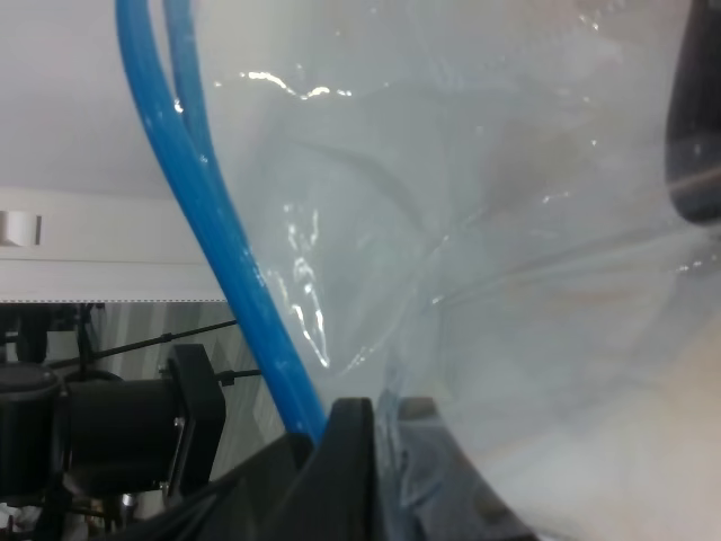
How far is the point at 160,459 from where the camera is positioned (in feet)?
0.347

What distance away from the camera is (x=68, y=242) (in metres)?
1.597

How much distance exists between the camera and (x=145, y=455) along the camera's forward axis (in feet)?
0.328

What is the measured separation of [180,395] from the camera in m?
0.605
